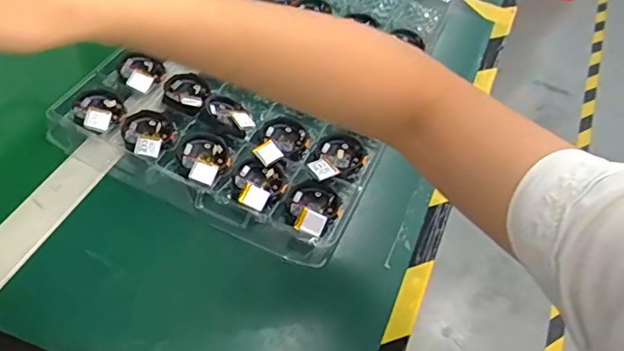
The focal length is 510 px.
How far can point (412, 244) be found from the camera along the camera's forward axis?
1.529 ft

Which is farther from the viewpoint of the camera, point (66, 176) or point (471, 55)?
point (471, 55)

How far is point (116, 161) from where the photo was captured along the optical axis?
0.454 meters

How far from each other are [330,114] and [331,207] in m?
0.139

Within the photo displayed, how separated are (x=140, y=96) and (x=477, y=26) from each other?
46.7 cm

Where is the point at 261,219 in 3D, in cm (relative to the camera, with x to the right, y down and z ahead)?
(-4.4, 3.8, 43.7)

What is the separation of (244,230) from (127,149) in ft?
0.445

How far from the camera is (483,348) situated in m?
1.247

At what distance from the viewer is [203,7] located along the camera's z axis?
25.3 centimetres

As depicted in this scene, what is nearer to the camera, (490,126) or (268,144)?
(490,126)

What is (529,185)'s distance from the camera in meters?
0.272

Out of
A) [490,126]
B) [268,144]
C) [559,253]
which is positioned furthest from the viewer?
[268,144]

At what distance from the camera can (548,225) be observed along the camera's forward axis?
0.858 ft

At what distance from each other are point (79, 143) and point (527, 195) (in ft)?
1.248

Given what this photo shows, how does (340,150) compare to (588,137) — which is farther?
(588,137)

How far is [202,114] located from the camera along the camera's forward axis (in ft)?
1.632

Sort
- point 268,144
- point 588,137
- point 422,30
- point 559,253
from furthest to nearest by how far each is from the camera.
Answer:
point 588,137 → point 422,30 → point 268,144 → point 559,253

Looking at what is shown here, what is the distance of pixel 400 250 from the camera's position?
471 millimetres

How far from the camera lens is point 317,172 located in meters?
0.470

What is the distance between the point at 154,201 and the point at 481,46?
47.4 centimetres

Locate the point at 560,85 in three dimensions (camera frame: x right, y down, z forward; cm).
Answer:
(88.6, -32.0, 195.1)

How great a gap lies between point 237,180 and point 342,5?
328 millimetres

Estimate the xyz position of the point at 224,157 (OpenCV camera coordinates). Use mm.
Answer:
(-83, -17, 477)
